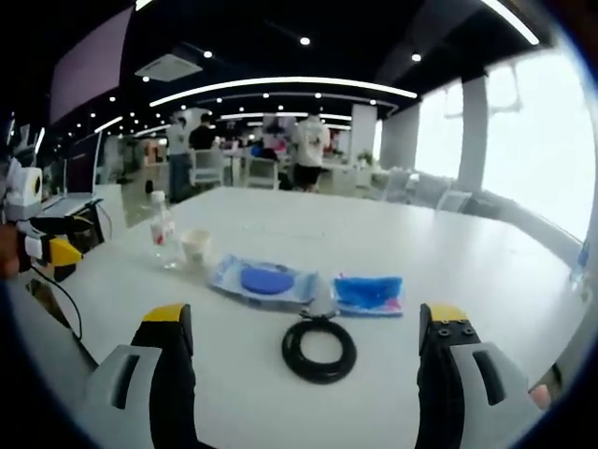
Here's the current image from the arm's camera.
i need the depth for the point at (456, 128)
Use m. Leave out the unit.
2.30
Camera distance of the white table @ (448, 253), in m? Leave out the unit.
0.53
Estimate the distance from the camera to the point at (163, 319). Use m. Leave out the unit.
0.07
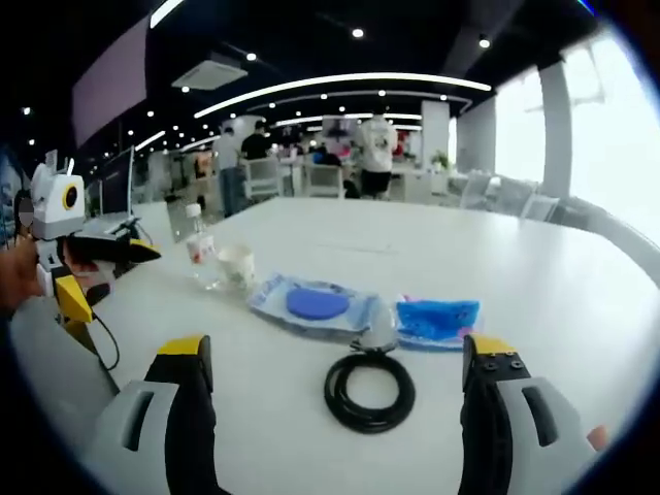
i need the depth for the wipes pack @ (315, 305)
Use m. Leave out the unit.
0.34
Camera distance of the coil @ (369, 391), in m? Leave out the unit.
0.21
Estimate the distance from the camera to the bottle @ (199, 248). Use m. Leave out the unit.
0.36
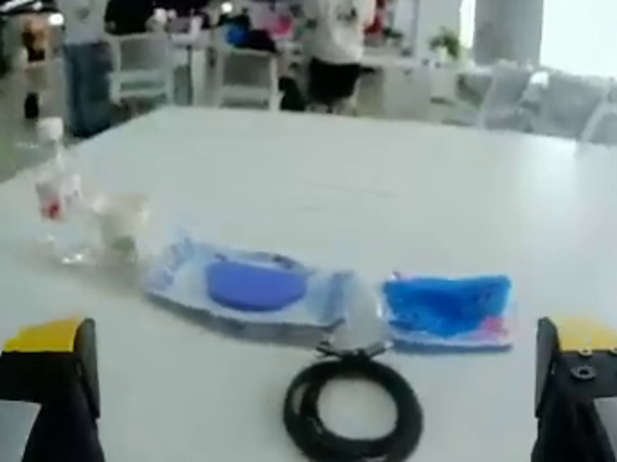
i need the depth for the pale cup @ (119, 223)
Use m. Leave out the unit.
0.38
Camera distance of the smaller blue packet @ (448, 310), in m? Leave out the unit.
0.36
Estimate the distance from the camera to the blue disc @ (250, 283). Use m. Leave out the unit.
0.40
